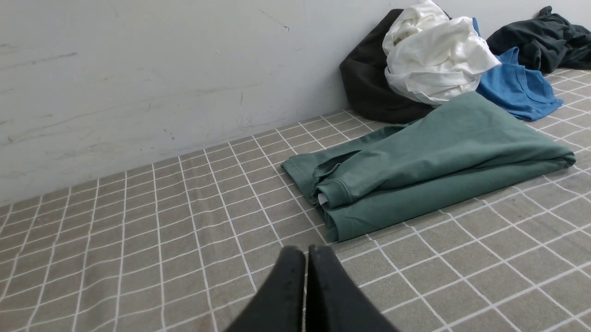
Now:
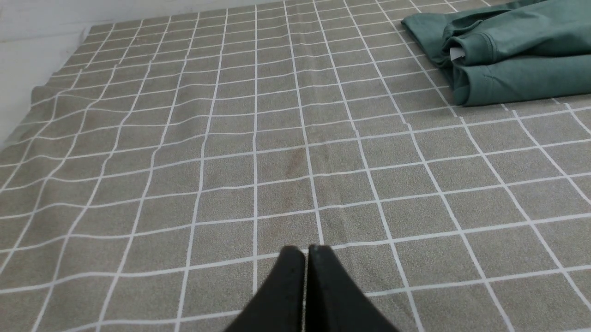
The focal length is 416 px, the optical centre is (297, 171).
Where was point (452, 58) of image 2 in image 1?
[320, 203]
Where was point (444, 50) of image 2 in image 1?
[314, 195]
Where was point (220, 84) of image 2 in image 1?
[126, 256]
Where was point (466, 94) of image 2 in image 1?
[336, 234]
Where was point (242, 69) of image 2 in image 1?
[145, 236]
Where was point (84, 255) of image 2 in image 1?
out of view
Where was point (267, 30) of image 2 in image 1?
[165, 189]
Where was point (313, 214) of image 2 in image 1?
out of view
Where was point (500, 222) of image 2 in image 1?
out of view
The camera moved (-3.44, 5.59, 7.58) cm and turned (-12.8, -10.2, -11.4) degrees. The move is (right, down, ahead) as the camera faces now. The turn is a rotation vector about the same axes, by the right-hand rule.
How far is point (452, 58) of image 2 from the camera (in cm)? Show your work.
Match in image 1: (320, 203)
Lens distortion: small
Without the rotation = (320, 203) rotated by (12.8, 10.2, 11.4) degrees = (398, 121)
Parallax in y = 121 − 58 = 63 px
Pixels from centre = 121 − 171 = -50 px
Depth = (focal length × move down − pixels from centre × move ahead) / parallax = (416 × 5.59 − (-50) × 7.58) / 63 = (2325.44 − (-379)) / 63 = 2704.44 / 63 = 42.9 cm
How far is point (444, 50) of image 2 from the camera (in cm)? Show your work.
Match in image 1: (314, 195)
Lens distortion: small
Without the rotation = (314, 195) rotated by (12.8, 10.2, 11.4) degrees = (394, 112)
Parallax in y = 112 − 50 = 62 px
Pixels from centre = 112 − 171 = -59 px
Depth = (focal length × move down − pixels from centre × move ahead) / parallax = (416 × 5.59 − (-59) × 7.58) / 62 = (2325.44 − (-447.22)) / 62 = 2772.66 / 62 = 44.7 cm
